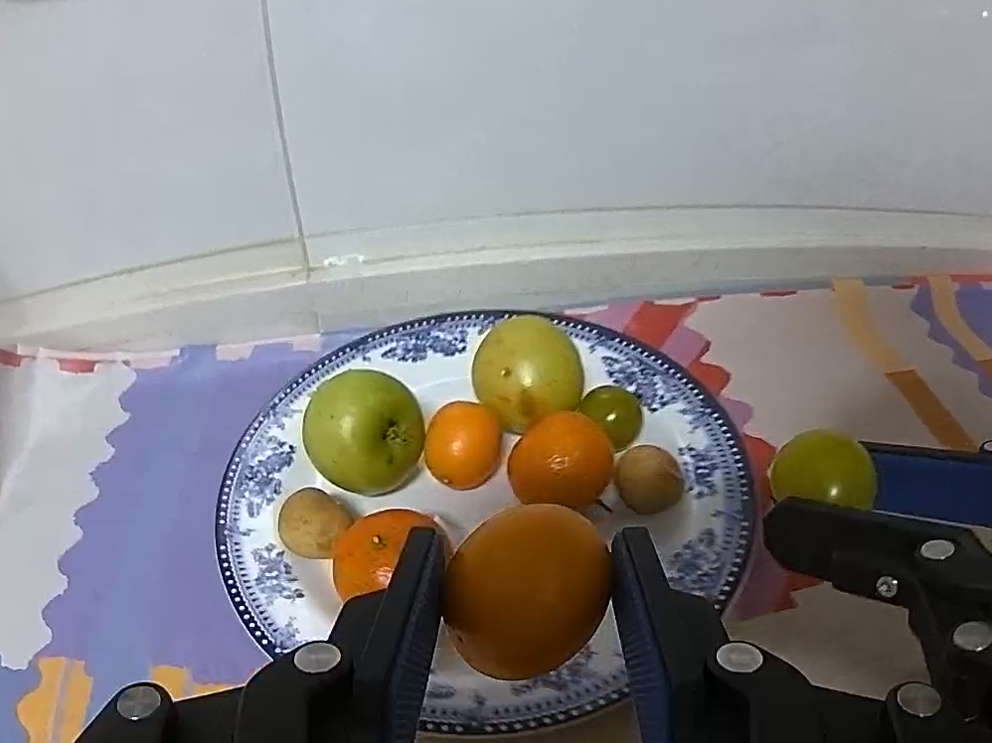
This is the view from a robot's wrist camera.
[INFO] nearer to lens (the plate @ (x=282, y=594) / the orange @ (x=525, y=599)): orange
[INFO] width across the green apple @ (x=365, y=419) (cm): 4.8
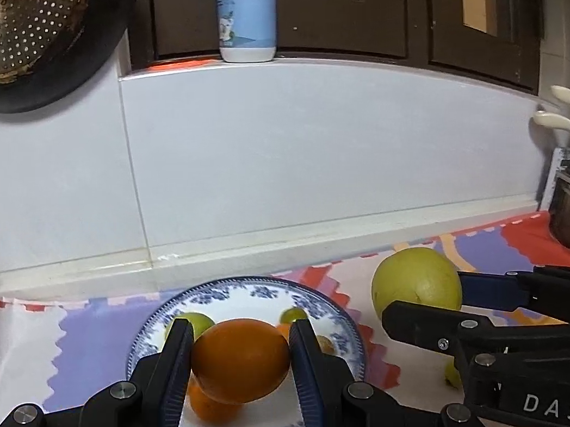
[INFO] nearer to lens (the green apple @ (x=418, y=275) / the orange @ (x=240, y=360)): orange
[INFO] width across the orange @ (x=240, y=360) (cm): 3.4
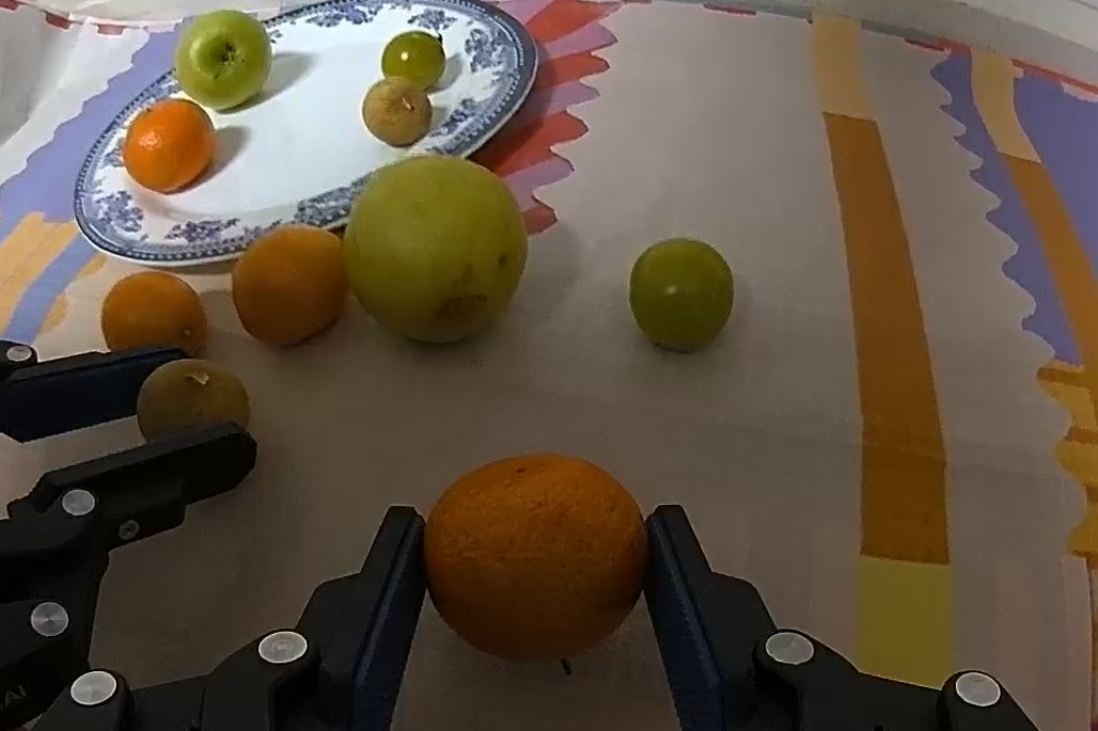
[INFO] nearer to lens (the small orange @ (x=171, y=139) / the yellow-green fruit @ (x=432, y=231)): yellow-green fruit
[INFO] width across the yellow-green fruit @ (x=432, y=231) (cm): 4.7
